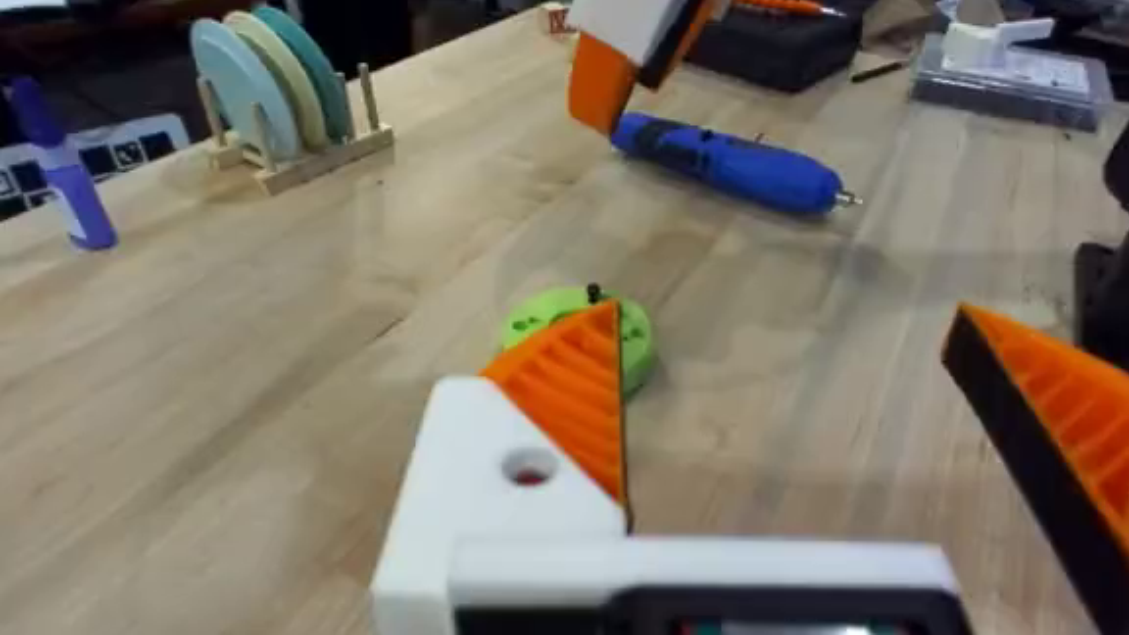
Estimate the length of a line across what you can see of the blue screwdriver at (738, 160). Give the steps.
Real size ≈ 4.6 cm
Endpoints: (728, 193), (746, 139)
Apparent size = √((746 - 728)² + (193 - 139)²) = 57 px
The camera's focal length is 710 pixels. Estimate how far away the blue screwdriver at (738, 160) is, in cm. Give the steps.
Depth = focal length × real size / apparent size = 710 × 4.6 / 57 = 57.3 cm
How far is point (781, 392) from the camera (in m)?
0.411
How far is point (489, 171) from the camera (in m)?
0.611
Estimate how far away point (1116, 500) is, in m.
0.117
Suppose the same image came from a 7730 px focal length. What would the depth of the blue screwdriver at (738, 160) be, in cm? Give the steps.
Depth = focal length × real size / apparent size = 7730 × 4.6 / 57 = 623.8 cm
